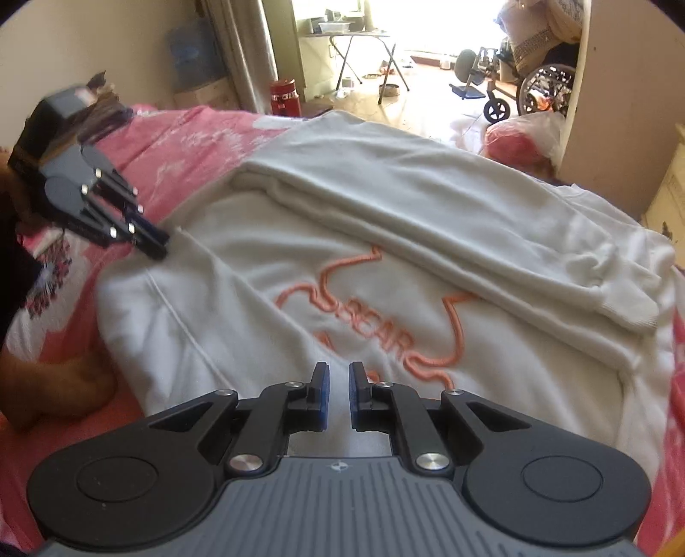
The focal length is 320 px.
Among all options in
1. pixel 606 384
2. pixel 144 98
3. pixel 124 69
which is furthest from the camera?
pixel 144 98

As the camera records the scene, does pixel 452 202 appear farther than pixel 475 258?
Yes

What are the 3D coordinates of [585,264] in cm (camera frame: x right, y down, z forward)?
(20.0, -2.3, 20.5)

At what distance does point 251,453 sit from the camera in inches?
2.34

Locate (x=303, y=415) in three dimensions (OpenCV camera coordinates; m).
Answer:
(-0.011, 0.038, 0.094)

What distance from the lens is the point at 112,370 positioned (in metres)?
0.238

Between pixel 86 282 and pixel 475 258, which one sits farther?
pixel 86 282

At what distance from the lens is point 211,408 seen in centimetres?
7.8

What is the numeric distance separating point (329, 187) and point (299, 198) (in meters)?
0.030

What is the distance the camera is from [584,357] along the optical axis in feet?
0.557

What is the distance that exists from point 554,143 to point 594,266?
4.180 feet

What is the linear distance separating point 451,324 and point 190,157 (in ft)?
1.367

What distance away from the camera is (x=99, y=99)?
52.7 centimetres

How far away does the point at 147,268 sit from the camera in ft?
0.896

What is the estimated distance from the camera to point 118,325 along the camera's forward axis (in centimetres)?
23.0

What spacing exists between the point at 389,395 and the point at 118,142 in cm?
78.9

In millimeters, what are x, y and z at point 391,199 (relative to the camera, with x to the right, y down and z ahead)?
(46, -84, 276)

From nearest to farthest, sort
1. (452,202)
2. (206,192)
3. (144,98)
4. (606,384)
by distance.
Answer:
1. (606,384)
2. (452,202)
3. (206,192)
4. (144,98)

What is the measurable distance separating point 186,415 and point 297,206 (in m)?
0.240

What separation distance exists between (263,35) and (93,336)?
167.2cm

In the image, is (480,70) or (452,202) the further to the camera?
(480,70)

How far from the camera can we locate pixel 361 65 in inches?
79.38

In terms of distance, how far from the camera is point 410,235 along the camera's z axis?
24.2 cm
